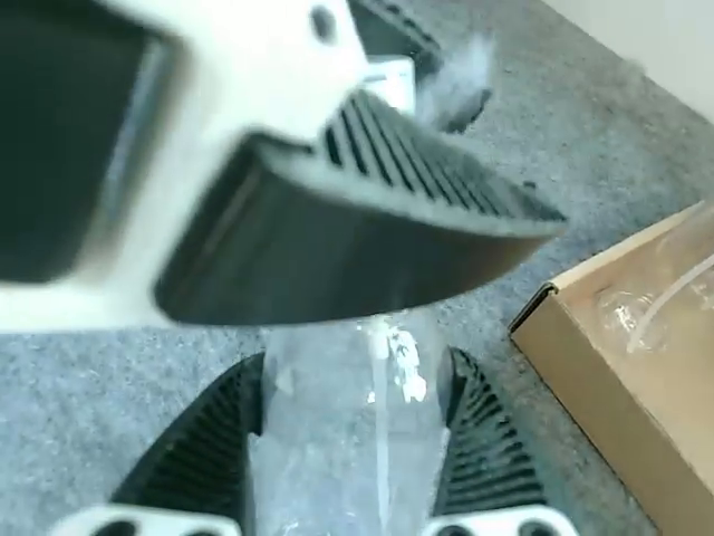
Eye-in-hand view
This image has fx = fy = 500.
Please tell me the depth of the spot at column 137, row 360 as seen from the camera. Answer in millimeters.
192 mm

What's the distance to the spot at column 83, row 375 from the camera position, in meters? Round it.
0.19 m

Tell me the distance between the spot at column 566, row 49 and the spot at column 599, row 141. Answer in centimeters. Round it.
11 cm

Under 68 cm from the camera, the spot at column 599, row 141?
Yes

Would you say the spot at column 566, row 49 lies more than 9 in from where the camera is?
Yes

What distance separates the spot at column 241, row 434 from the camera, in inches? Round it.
4 in

